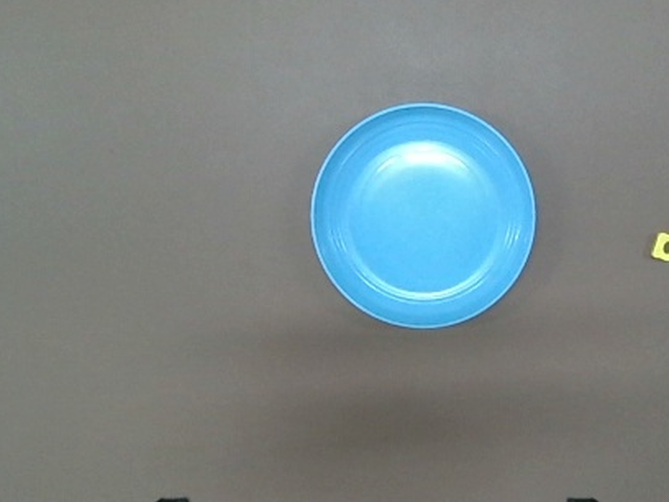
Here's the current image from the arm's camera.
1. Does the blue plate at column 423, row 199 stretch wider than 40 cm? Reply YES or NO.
NO
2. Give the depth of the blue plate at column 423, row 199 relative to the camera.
57.1 cm
